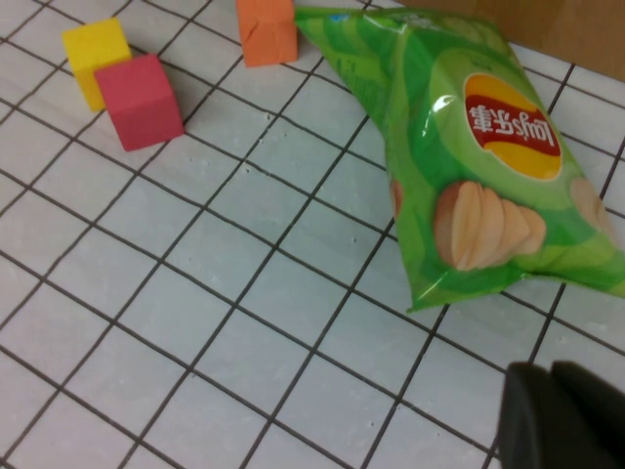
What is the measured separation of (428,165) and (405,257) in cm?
4.5

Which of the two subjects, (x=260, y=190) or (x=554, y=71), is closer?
(x=260, y=190)

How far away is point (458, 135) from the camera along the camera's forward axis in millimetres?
265

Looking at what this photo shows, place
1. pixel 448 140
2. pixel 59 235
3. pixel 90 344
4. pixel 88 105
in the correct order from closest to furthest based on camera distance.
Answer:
pixel 448 140 < pixel 90 344 < pixel 59 235 < pixel 88 105

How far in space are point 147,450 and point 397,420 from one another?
11.7 cm

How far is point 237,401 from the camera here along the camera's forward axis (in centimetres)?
28.4

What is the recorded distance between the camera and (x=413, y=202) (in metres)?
0.280

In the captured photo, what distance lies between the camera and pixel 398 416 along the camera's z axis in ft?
0.925

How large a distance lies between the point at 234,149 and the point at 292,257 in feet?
0.258

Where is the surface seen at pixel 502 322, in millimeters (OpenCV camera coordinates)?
(98, 38, 303)

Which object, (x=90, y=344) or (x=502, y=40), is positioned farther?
(x=502, y=40)

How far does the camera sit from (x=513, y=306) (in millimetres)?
308

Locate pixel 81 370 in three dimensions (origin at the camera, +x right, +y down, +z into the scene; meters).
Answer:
(-0.111, 0.060, 0.290)

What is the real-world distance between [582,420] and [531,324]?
0.734 ft

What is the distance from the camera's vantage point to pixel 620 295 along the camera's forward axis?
0.300 m

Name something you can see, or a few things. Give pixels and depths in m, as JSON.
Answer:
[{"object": "green chips bag", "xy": [479, 165], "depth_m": 0.259}]

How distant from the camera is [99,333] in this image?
299mm

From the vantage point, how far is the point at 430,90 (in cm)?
27.5
